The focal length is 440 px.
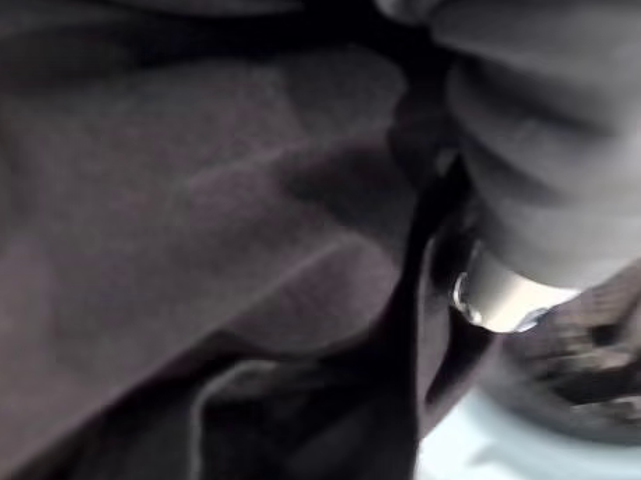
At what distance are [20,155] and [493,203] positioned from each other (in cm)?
7.3

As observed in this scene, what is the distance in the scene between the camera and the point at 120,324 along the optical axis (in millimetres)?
75

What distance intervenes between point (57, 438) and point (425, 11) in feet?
0.275

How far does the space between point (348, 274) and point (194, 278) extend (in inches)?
1.12

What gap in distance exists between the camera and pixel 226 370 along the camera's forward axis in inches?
3.33

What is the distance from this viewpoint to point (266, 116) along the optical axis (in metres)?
0.080

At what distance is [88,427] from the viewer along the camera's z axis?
79 mm

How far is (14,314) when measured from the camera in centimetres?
6.8

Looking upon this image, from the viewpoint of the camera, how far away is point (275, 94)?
8.1 cm

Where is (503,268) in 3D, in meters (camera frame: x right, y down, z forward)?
(0.035, 0.006, 0.081)

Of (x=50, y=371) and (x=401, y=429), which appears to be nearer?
(x=50, y=371)

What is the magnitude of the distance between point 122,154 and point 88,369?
3.4 centimetres

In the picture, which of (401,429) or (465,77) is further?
(401,429)

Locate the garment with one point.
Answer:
(133, 261)

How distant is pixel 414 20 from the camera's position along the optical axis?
0.220 ft

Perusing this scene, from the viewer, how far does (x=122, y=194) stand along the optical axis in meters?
0.075

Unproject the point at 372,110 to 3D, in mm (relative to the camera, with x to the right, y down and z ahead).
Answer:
(10, -25, 83)
